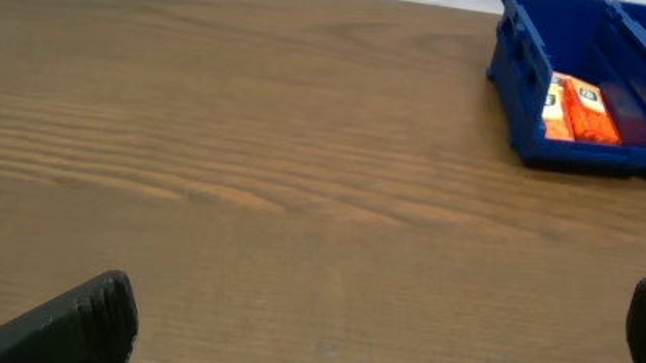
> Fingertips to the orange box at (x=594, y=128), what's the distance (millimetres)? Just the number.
337
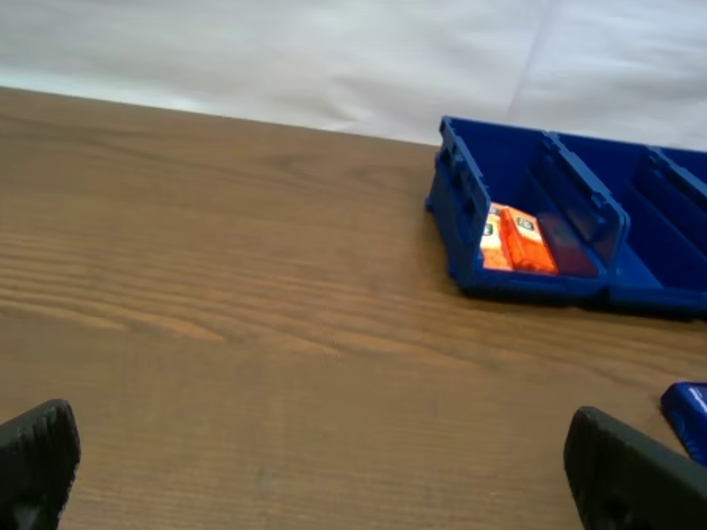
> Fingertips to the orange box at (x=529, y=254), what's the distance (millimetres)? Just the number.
340
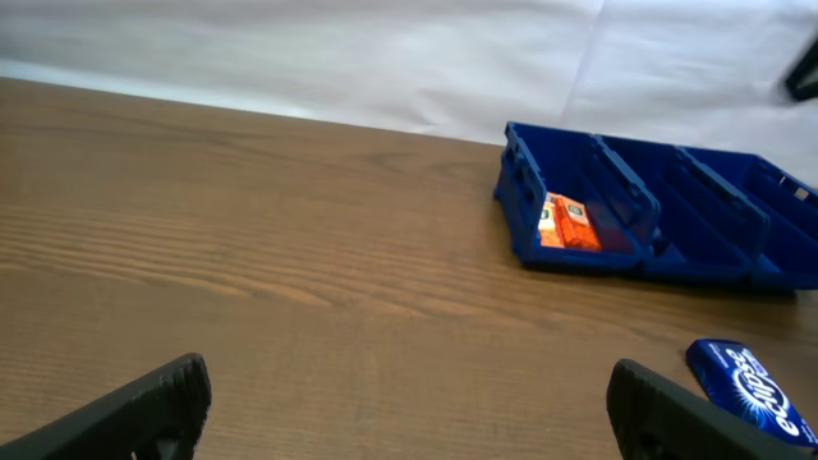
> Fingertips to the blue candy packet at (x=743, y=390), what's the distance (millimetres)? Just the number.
286
